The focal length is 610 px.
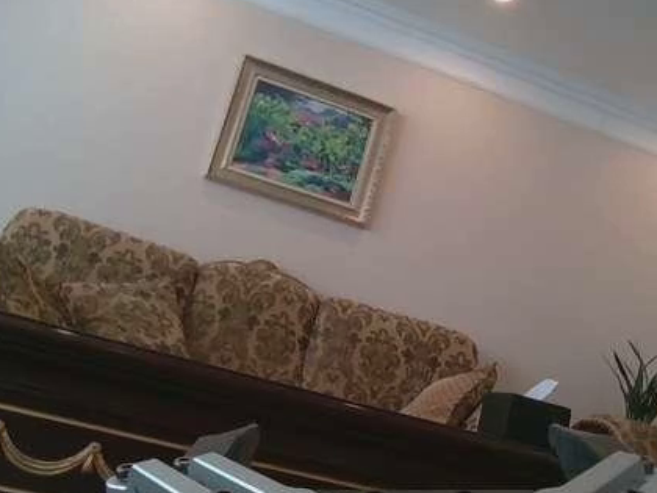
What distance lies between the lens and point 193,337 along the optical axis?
2.474 m

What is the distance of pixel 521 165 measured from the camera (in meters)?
3.249

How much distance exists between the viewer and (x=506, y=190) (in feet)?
10.514

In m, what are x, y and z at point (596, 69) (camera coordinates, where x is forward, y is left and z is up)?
(3.218, -1.424, 0.939)

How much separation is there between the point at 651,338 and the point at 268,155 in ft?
7.390

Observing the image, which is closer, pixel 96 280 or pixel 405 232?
pixel 96 280

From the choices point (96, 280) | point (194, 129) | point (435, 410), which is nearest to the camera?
point (435, 410)

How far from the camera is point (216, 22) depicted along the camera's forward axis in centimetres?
311.3

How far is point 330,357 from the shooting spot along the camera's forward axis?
2.537 metres

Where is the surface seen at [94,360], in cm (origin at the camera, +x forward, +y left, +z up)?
(73.4, 27.5, -13.6)

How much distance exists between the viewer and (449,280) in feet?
10.002

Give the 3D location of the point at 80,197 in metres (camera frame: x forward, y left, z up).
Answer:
(2.834, 1.097, 0.210)

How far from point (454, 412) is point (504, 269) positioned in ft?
3.943

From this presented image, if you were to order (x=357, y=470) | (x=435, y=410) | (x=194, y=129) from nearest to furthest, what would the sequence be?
(x=357, y=470), (x=435, y=410), (x=194, y=129)

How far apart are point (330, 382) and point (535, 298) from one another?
1278 millimetres

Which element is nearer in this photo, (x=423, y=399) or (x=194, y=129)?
(x=423, y=399)

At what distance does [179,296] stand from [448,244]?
1.352m

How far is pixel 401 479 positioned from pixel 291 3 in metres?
2.869

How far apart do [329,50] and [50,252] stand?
165.2 centimetres

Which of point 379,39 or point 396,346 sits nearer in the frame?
point 396,346

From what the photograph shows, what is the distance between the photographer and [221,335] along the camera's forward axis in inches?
98.08

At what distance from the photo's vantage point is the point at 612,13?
2.811m

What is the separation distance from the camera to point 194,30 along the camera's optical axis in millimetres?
3084
